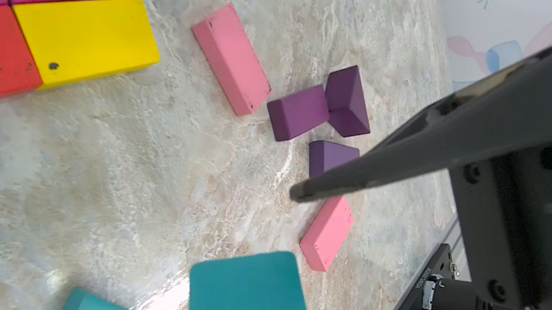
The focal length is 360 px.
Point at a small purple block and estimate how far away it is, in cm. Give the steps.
Location: (300, 113)
Edge pixels: (292, 94), (305, 132)
Size in the image = √((305 - 292)² + (132 - 94)²) = 40 px
Actual size ≈ 2.9 cm
Depth = focal length · actual size / size in the image = 360 · 2.9 / 40 = 26.1 cm
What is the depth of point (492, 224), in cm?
12.3
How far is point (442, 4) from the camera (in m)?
0.573
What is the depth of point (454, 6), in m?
0.605
